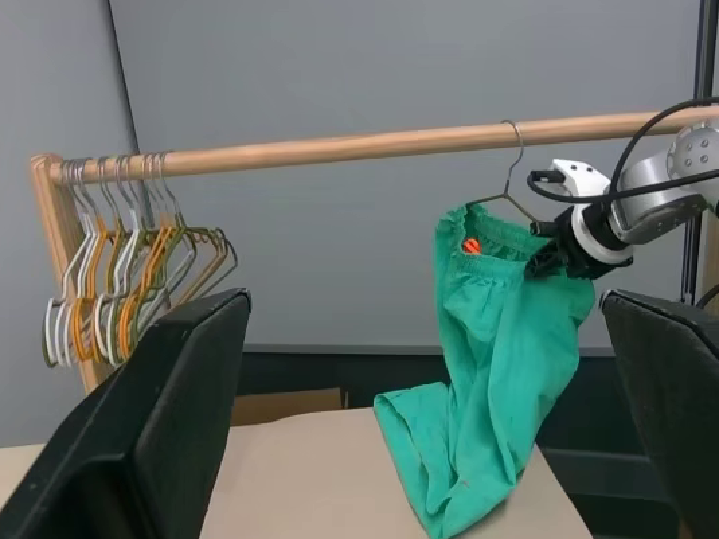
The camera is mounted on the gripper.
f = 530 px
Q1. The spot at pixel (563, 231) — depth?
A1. 48.5 cm

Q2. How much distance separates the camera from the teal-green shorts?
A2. 51.9 cm

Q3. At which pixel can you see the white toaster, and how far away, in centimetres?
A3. Not in view

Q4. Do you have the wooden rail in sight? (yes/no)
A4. Yes

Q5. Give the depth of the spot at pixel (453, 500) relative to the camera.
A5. 45.2 cm

